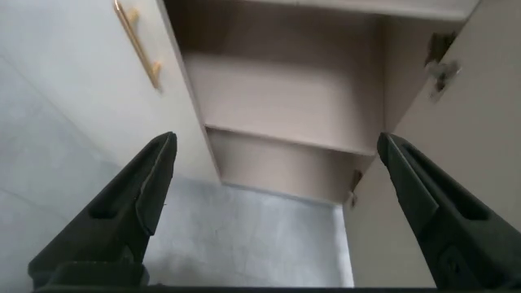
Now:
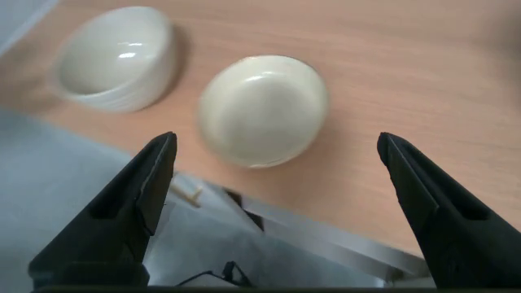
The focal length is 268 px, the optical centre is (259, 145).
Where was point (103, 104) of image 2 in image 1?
out of view
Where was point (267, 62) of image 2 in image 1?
out of view
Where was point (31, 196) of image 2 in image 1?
out of view
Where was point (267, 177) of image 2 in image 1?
out of view
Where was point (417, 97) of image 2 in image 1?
out of view
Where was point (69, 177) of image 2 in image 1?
out of view
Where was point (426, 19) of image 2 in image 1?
out of view
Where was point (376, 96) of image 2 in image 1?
out of view
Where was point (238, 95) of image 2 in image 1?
out of view
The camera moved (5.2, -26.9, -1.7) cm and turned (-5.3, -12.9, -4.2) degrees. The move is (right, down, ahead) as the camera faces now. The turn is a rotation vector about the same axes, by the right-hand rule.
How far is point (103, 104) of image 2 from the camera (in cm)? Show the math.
Match in image 1: out of view, so can't triangulate
Estimated depth ~ 29.3 cm
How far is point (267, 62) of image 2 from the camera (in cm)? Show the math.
Match in image 1: out of view, so can't triangulate
Estimated depth ~ 31.2 cm
